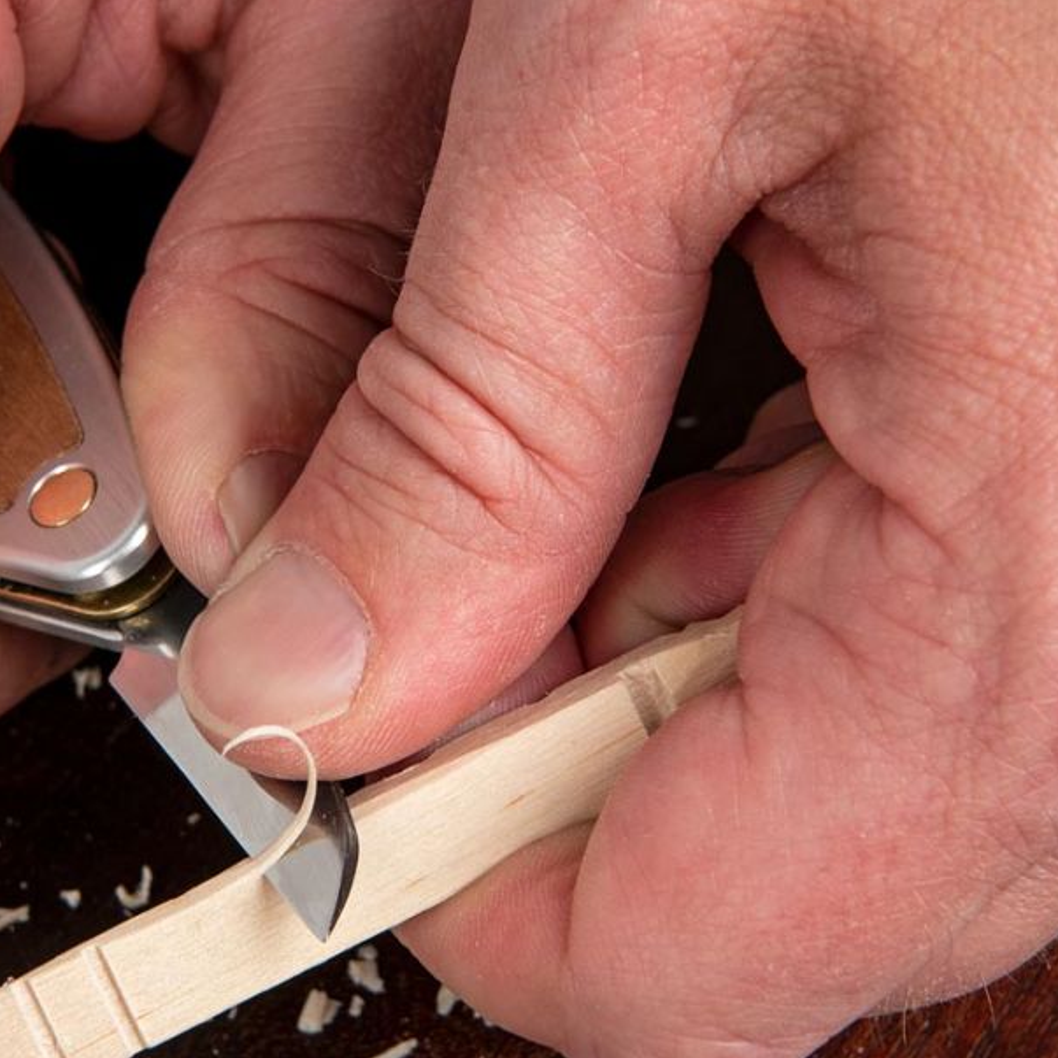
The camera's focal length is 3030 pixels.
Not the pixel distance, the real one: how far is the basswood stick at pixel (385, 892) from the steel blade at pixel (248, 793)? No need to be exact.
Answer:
Approx. 15 mm
